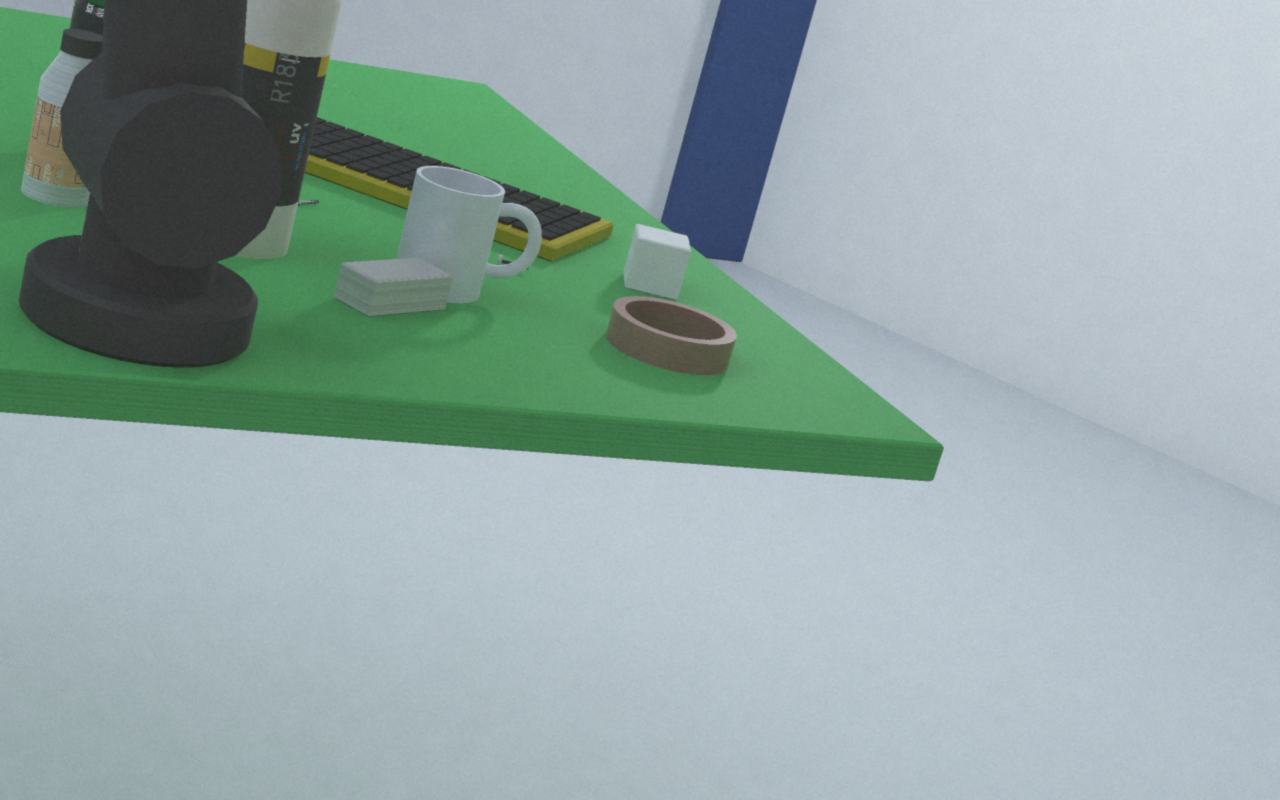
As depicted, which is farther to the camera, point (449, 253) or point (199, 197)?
point (449, 253)

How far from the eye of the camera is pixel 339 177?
6.087 feet

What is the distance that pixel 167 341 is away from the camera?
53.66 inches

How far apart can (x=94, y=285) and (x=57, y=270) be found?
0.027m

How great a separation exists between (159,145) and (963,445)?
303.2 centimetres

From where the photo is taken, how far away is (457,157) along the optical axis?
80.75 inches

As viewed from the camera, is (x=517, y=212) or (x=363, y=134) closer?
(x=517, y=212)

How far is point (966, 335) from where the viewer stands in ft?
15.546

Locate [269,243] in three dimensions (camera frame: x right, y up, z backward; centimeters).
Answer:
(-26.4, 11.2, -162.1)

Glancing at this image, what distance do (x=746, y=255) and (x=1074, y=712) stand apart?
6.664 feet

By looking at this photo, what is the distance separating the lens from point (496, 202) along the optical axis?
1.631 m

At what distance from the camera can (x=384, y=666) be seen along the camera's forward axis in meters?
2.780

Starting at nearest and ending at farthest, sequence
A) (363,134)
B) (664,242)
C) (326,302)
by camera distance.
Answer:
(326,302), (664,242), (363,134)

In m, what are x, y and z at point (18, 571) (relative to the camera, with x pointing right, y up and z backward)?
(-0.756, -0.209, -2.765)

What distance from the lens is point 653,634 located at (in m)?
3.072

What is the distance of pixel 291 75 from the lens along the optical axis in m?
1.575

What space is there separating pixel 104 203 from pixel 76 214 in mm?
295
